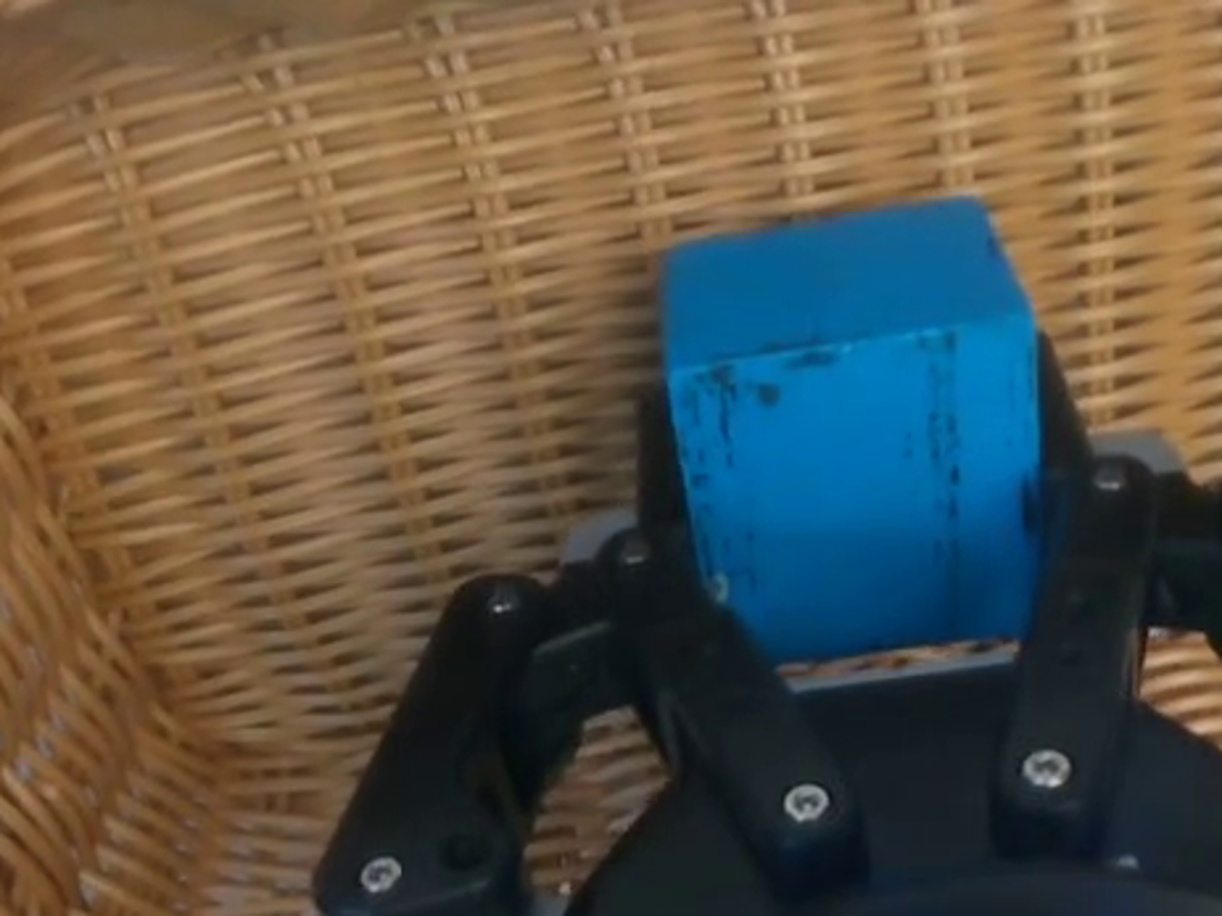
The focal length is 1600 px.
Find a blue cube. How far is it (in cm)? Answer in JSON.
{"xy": [851, 357], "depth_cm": 18.8}
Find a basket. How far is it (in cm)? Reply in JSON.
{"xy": [236, 315], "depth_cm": 27.3}
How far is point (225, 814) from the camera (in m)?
0.314
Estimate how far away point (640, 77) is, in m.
0.260
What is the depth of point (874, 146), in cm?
26.7
